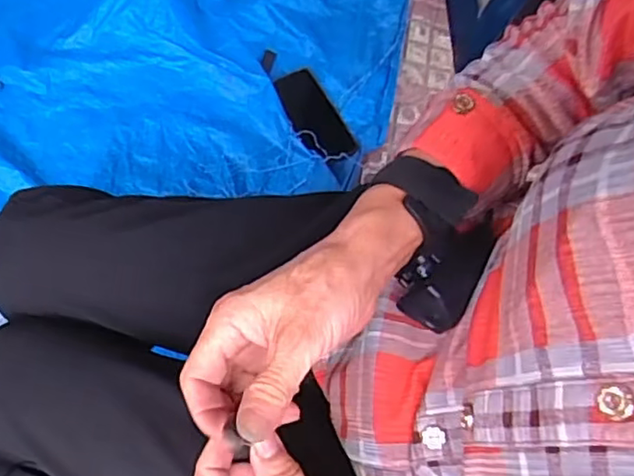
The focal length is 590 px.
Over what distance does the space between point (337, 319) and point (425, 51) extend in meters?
0.85

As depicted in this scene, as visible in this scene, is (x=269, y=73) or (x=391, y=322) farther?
(x=269, y=73)

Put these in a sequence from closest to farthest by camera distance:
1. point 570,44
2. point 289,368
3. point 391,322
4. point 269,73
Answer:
point 289,368
point 570,44
point 391,322
point 269,73

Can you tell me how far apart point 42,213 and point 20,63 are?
1.937ft

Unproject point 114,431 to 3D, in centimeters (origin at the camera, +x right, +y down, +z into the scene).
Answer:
(-13.2, 12.6, 36.4)

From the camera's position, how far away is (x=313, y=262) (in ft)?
0.99

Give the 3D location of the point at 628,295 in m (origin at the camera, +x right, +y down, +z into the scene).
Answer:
(0.109, 0.022, 0.238)

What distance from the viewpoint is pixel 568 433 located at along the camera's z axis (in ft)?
0.79

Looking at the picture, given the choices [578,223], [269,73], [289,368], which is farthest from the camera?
[269,73]

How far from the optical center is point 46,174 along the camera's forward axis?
816mm

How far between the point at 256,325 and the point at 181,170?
0.61 m

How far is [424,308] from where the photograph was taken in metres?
0.36

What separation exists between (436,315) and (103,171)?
62.4 centimetres

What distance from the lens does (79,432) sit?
0.36 meters

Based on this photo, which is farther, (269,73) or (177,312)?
(269,73)

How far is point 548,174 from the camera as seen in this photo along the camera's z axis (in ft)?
0.93

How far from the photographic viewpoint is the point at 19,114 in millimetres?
841

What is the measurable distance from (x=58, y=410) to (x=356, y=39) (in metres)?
0.83

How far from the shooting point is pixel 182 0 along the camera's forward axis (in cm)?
94.0

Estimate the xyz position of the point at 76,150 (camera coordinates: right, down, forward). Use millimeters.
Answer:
(-360, -130, 842)

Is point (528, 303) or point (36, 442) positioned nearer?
point (528, 303)

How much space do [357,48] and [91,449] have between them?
815mm

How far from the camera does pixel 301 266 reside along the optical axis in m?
0.30
